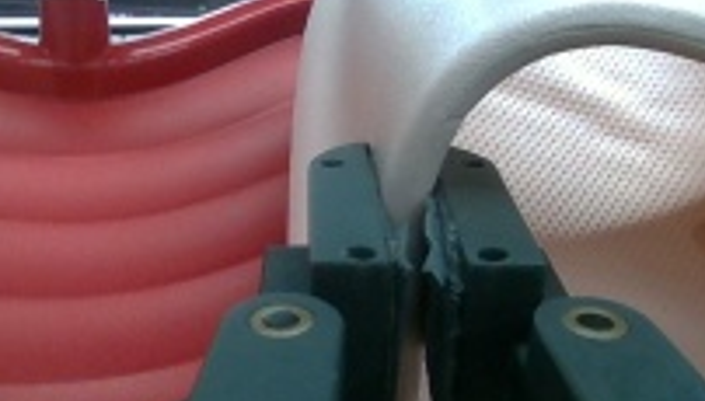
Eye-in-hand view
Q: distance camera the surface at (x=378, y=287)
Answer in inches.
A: about 3.2 inches
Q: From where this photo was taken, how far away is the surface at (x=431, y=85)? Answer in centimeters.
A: about 10.0 centimeters
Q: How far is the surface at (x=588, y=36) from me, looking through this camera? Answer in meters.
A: about 0.099 meters
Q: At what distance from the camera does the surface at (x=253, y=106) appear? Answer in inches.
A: about 8.0 inches
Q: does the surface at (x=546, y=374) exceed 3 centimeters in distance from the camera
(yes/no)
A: yes
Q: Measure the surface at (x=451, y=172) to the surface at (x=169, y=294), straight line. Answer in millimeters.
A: about 88 millimeters
